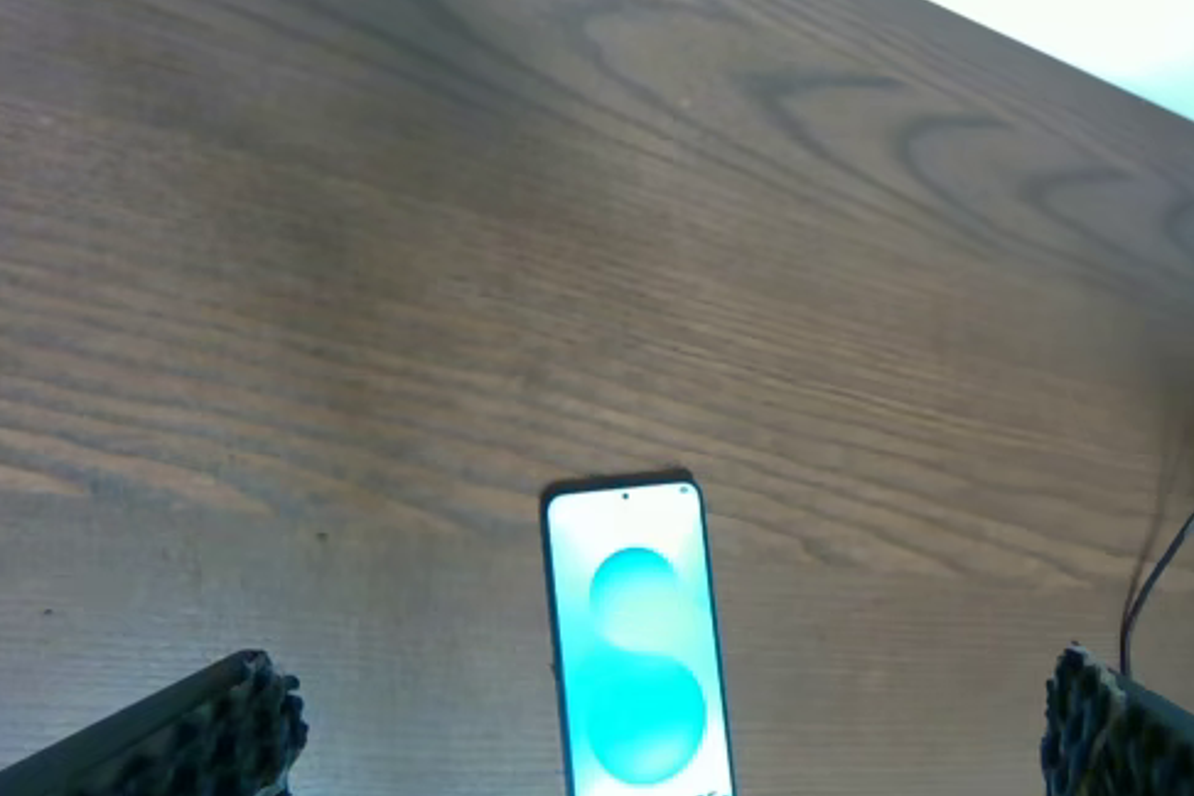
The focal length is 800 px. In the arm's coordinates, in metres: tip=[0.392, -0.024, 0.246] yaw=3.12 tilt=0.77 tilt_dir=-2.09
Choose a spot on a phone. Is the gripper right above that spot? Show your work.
Phone: at (632, 600)
Where the gripper would land: (408, 620)
Offset right in the picture ≈ 0.093 m
Offset up in the picture ≈ 0.008 m
Picture right, in the arm's axes = (cos(yaw), sin(yaw)) = (cos(3.12), sin(3.12)) = (-1.000, 0.022)
Picture up, in the arm's axes = (-sin(yaw), cos(yaw)) = (-0.022, -1.000)
Move = offset right × picture right + offset up × picture up = 0.093 × (-1.000, 0.022) + 0.008 × (-0.022, -1.000) = (-0.093, -0.006) m
Target = tip + move = (0.392, -0.024) + (-0.093, -0.006) = (0.299, -0.030) m
Distance to move = √((-0.093)² + (-0.006)²) = 0.093 m
Lined up (within 0.02 m)? 0.093 ≥ 0.02, so no
